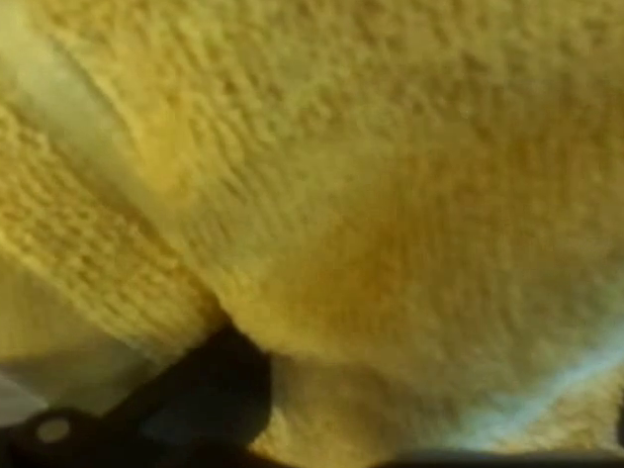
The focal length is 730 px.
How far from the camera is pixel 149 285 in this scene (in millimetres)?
128

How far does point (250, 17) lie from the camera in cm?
10.4

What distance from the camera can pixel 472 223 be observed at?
0.379 feet

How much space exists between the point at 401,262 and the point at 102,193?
52 mm

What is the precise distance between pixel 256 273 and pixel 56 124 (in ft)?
0.135

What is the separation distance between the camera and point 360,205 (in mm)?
119

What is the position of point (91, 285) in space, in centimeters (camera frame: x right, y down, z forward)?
(-3.8, 0.9, 12.6)

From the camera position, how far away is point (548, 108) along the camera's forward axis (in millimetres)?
106

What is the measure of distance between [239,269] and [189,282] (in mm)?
10

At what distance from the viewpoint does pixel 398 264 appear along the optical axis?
0.398 feet

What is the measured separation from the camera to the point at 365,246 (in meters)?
0.122

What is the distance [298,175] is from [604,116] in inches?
1.83

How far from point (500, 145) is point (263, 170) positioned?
3.7 cm

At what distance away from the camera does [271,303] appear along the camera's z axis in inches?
5.04

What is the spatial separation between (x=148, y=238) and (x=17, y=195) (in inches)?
0.88

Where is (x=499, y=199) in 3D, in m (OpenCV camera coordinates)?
(0.029, -0.005, 0.113)

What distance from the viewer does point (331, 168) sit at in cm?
11.5

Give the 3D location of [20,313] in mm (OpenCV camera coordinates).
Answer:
(-53, 14, 131)
